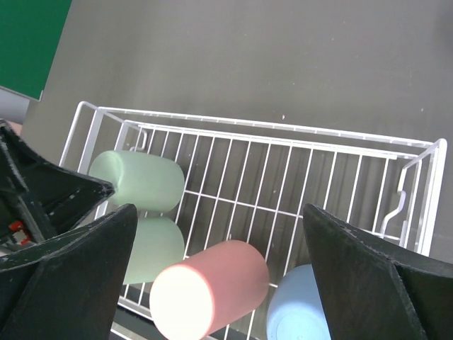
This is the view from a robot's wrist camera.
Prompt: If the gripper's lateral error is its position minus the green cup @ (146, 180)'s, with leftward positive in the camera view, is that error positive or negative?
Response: negative

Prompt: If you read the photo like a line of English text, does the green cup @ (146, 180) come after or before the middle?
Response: before

